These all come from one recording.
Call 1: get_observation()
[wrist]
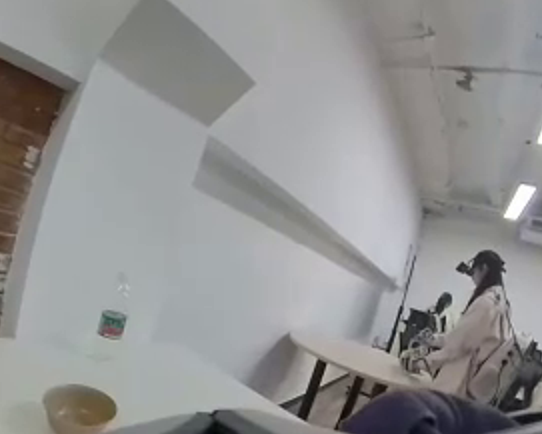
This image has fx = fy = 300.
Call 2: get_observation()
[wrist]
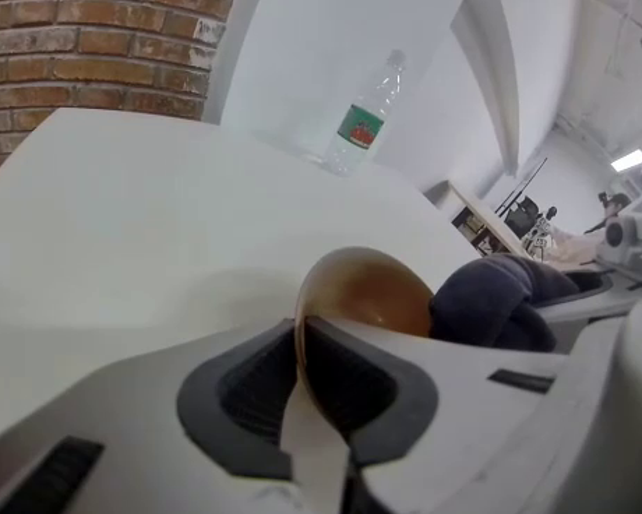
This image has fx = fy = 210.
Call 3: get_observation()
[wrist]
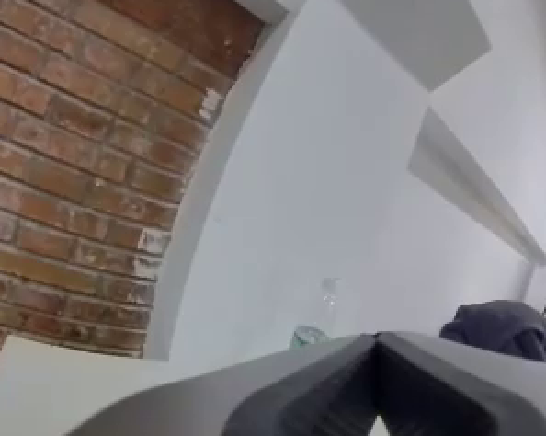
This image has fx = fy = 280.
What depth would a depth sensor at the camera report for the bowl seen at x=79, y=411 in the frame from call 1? 336 millimetres
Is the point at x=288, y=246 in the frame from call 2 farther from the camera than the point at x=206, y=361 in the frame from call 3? no
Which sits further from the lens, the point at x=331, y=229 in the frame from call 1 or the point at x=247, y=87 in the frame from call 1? the point at x=331, y=229 in the frame from call 1
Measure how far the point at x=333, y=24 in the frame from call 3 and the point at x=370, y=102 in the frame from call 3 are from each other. 181 millimetres
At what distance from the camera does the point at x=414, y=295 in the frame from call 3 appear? 1145 millimetres
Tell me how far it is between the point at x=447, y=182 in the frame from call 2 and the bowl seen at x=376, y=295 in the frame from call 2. 1833 millimetres
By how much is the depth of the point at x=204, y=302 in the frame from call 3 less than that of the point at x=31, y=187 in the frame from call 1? 169 millimetres
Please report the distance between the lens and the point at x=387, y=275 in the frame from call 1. 3737 millimetres
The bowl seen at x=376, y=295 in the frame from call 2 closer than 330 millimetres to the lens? yes
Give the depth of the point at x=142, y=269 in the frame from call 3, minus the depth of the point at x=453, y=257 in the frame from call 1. -4107 millimetres
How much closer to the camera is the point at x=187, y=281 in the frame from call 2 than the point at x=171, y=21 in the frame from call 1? 526 millimetres
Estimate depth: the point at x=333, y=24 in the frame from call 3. 452 millimetres
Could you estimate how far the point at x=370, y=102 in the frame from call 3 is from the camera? 539 millimetres
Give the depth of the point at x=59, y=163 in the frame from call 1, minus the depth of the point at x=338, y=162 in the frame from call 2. 234 millimetres
